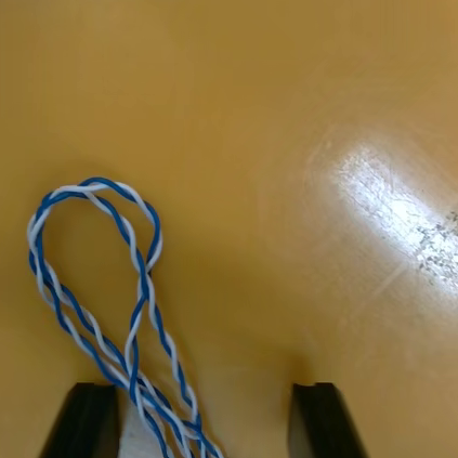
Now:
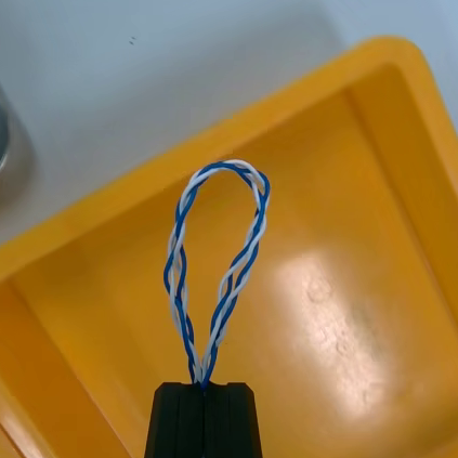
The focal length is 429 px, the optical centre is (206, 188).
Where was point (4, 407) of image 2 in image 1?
out of view
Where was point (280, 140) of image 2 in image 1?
out of view
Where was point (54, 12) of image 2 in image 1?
out of view
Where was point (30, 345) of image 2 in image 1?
out of view
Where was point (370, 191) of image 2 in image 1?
out of view
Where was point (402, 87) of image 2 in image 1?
out of view
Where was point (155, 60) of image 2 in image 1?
out of view
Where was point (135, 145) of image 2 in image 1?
out of view
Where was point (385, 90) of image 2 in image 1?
out of view
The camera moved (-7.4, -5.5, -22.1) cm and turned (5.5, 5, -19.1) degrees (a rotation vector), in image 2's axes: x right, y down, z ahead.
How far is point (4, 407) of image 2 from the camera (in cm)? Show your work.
In image 1: out of view, so can't triangulate
Depth by eye ≈ 23.6 cm
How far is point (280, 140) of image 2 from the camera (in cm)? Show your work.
In image 1: out of view, so can't triangulate
Depth by eye ≈ 30.0 cm
